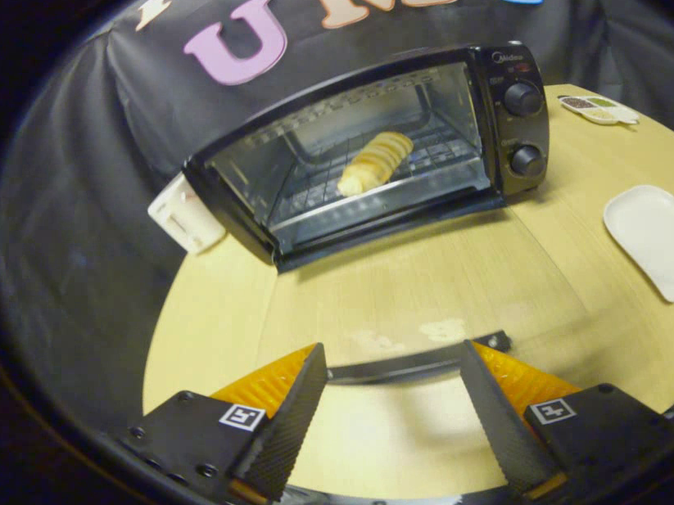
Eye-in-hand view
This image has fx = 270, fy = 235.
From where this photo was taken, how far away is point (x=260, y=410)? about 7.3 cm
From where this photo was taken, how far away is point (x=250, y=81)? about 55.2 cm
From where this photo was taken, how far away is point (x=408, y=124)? about 39.6 cm
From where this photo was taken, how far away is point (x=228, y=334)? about 33.5 cm
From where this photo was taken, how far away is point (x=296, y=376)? about 10.8 cm
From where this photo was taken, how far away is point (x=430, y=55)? about 13.9 cm
